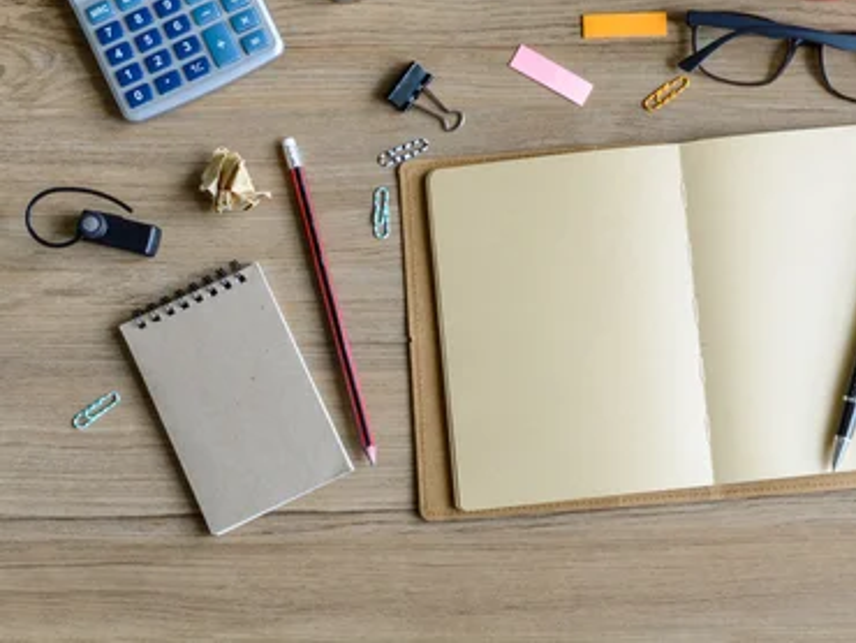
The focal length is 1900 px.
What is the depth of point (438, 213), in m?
1.03
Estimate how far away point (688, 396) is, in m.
1.02
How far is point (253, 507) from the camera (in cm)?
101.7
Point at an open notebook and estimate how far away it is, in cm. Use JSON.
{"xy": [688, 313], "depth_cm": 102.8}
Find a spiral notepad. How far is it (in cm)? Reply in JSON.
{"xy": [234, 396], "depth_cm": 102.4}
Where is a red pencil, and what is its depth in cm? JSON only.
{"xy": [329, 294], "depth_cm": 102.9}
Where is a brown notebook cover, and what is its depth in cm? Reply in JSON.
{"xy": [803, 484], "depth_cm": 102.4}
